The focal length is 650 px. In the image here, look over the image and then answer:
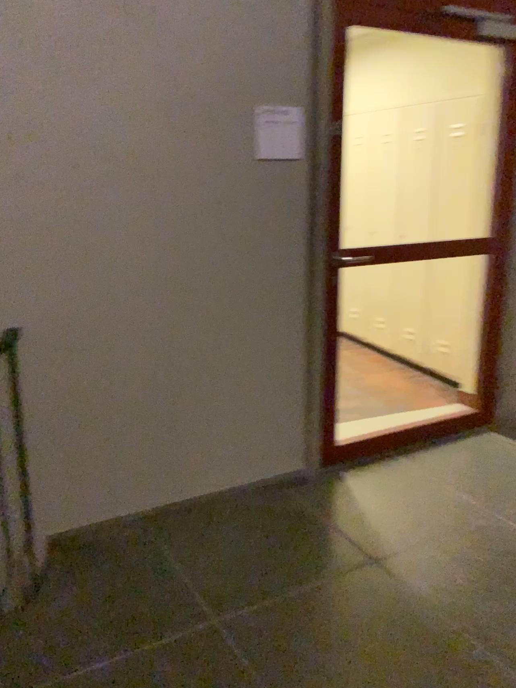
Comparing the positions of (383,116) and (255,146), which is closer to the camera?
(255,146)

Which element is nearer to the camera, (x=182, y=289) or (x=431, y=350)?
(x=182, y=289)

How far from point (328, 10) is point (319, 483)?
2.08 metres

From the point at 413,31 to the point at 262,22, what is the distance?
80 cm

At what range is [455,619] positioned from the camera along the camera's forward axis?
2.16 m

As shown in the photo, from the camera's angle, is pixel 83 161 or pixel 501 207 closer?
pixel 83 161

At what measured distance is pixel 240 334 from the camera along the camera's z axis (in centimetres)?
279

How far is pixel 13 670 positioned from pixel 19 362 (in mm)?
1004

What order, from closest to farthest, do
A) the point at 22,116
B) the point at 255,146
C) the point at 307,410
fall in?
the point at 22,116
the point at 255,146
the point at 307,410

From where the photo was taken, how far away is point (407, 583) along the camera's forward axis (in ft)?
7.71

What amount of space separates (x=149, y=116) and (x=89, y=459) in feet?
4.40

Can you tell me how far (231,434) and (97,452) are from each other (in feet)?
1.94

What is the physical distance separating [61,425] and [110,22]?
58.2 inches

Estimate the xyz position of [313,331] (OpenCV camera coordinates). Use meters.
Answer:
(0.25, -0.06, 2.93)

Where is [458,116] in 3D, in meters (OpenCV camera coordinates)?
(1.27, -1.44, 4.03)

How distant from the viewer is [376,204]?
4.89m

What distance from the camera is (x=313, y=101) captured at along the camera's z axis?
2654mm

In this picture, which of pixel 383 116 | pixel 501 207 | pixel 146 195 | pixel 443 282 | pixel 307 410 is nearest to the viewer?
pixel 146 195

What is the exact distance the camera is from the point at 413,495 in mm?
2965

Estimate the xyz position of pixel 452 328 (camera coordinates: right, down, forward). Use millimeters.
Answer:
(1312, -103, 4335)

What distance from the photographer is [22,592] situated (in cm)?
241

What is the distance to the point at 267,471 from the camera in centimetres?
302

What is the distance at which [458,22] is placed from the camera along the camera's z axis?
9.77 ft
